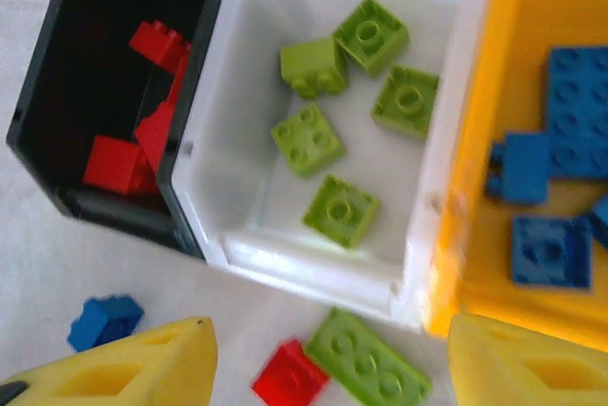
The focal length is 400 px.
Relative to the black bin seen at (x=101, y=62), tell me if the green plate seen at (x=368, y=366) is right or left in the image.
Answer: right
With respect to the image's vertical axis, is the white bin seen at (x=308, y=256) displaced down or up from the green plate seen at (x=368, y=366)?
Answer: up
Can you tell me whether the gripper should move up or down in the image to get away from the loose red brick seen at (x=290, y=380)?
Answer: up
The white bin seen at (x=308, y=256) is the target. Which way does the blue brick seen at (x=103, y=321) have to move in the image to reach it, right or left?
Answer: right
